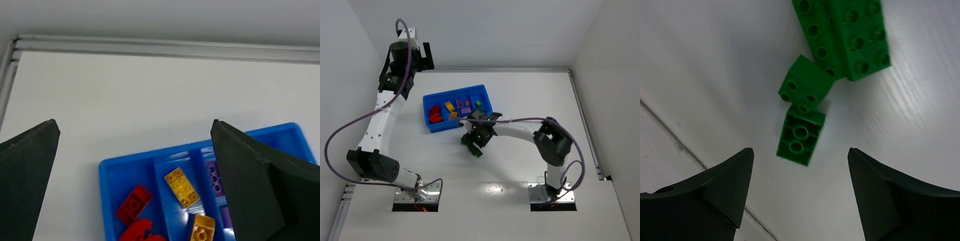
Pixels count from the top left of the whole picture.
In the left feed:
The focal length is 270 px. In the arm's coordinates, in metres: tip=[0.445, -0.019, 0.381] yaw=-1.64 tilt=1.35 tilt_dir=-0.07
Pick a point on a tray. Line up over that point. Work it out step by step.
Tray: pixel (104, 202)
Where the gripper would land: (138, 196)
Gap right in the image ~ -0.051 m
Gap up in the image ~ -0.013 m
Image right, in the arm's axes = (cos(yaw), sin(yaw)) = (cos(-1.64), sin(-1.64)) = (-0.069, -0.998)
Image up, in the arm's axes = (-sin(yaw), cos(yaw)) = (0.998, -0.069)
Move = gap right * image right + gap up * image up = -0.051 * (-0.069, -0.998) + (-0.013) * (0.998, -0.069) = (-0.009, 0.052) m
Target = tip + move = (0.445, -0.019) + (-0.009, 0.052) = (0.436, 0.033) m
Distance to move = sqrt((-0.009)**2 + 0.052**2) = 0.053 m
Lined up before moving (within 0.02 m)? 0.053 >= 0.02, so no
